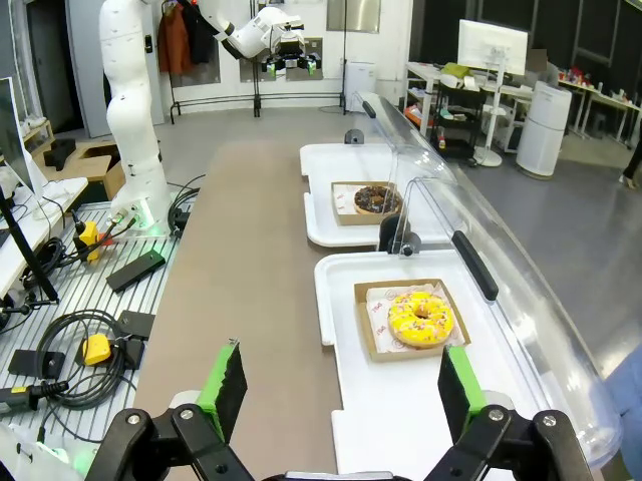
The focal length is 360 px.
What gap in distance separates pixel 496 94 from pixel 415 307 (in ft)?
9.87

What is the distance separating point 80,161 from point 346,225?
8.523 ft

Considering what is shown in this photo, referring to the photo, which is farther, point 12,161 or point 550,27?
point 550,27

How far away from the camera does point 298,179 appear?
2.876 ft

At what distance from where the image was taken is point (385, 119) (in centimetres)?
67.3

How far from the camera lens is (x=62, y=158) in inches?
90.55

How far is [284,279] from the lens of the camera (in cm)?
60.3

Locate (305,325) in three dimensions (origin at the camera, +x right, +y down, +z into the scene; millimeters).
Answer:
(-24, 111, 528)

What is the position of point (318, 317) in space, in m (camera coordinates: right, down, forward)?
(-0.005, 0.101, 0.540)

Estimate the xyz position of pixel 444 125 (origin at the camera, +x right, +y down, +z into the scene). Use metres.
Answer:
(1.049, -1.060, 2.870)

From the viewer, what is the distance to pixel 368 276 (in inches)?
23.18

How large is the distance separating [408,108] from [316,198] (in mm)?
2952

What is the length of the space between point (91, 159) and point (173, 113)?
188.3 cm

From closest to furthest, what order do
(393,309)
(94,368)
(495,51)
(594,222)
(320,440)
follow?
(320,440) → (393,309) → (94,368) → (594,222) → (495,51)

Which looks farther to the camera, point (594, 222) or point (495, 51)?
point (495, 51)

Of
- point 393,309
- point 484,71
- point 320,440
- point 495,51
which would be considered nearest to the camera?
point 320,440

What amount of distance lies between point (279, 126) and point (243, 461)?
3621 millimetres

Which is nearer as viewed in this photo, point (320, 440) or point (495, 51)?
point (320, 440)

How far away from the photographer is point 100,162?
2.29 metres

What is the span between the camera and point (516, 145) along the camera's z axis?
324.0cm

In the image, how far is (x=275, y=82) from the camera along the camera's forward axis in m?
3.97

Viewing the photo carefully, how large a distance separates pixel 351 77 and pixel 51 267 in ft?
12.87

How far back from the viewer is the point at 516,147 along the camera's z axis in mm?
3250
